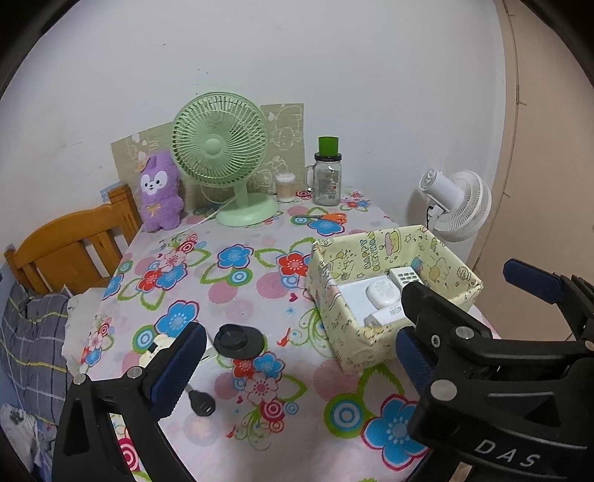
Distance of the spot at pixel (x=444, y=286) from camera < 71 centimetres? yep
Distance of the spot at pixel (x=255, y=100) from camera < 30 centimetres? nope
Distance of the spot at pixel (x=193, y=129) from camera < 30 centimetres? nope
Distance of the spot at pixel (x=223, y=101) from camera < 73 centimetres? yep
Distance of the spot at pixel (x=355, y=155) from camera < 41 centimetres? nope
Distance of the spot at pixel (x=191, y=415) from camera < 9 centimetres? nope
